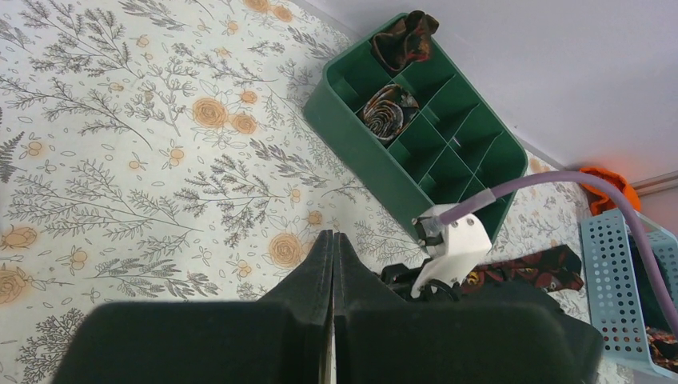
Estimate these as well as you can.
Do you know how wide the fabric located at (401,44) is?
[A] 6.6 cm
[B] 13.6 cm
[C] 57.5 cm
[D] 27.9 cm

[A] 6.6 cm

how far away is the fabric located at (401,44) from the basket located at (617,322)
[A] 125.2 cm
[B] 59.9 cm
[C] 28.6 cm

[B] 59.9 cm

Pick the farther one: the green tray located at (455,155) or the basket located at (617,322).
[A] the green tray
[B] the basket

[B] the basket

